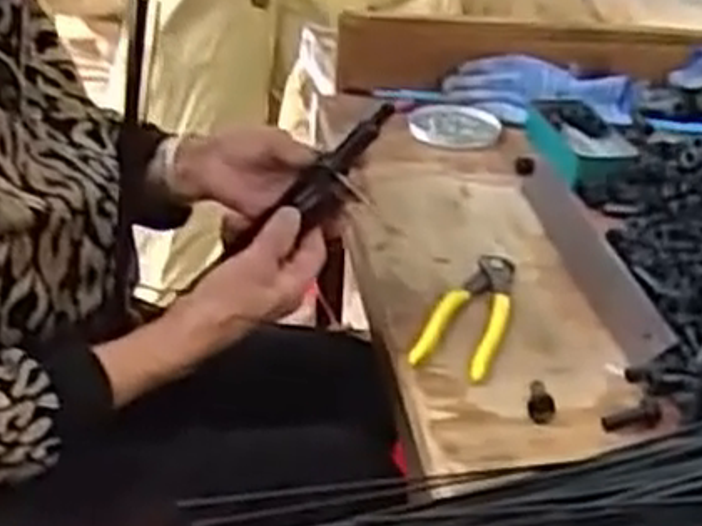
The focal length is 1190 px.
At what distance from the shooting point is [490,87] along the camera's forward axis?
1214 mm

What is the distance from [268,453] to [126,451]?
104 millimetres

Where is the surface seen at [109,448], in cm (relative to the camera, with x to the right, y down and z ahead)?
(-17.7, 13.7, 90.6)

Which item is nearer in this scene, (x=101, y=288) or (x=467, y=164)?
(x=101, y=288)

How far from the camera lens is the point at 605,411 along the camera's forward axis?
74.8 centimetres

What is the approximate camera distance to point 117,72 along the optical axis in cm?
233.7

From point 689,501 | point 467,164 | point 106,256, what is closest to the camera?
point 689,501

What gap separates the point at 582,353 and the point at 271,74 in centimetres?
151.8

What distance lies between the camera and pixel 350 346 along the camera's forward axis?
100.8 cm

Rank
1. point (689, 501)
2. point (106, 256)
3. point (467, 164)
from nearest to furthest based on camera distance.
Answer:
point (689, 501)
point (106, 256)
point (467, 164)

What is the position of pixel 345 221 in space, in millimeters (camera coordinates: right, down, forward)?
(-3, -31, 906)

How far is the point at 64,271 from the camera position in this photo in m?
0.838

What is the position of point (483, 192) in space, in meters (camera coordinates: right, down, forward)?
(0.117, -0.062, 1.043)

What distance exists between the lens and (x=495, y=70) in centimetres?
120.9

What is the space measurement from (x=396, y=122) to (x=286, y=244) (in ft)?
1.080

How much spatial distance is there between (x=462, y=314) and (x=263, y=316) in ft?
0.474

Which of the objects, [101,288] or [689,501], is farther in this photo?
[101,288]

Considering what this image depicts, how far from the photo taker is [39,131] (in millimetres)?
872

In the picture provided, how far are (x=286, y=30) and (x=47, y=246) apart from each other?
141.5 cm

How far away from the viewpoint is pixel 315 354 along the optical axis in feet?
3.321

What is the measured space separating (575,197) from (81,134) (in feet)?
1.355

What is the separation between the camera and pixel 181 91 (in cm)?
209.1
